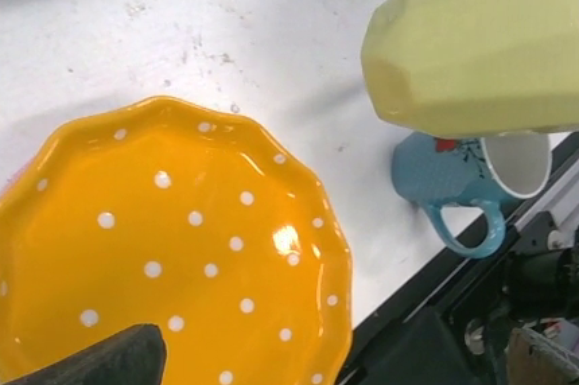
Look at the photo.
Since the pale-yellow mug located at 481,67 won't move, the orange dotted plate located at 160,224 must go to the right in the image to meet it.
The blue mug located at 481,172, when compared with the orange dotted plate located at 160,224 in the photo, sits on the right.
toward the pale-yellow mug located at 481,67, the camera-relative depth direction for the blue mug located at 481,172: closer
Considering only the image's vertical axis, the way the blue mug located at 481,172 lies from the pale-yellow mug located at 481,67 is down.
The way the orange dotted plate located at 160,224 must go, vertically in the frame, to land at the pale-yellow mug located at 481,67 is up.
